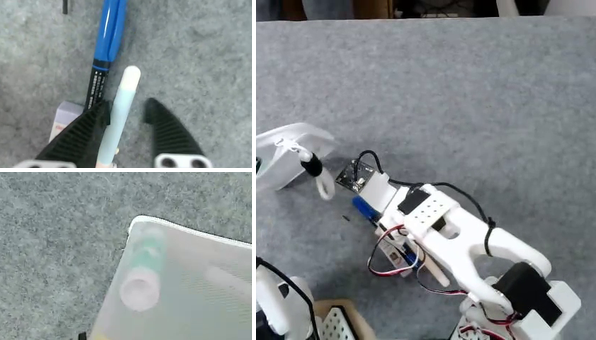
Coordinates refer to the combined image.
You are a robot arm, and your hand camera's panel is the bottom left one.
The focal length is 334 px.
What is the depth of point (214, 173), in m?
0.24
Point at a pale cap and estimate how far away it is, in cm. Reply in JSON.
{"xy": [141, 276], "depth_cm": 17.8}
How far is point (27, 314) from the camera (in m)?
0.25
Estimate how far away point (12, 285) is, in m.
0.24
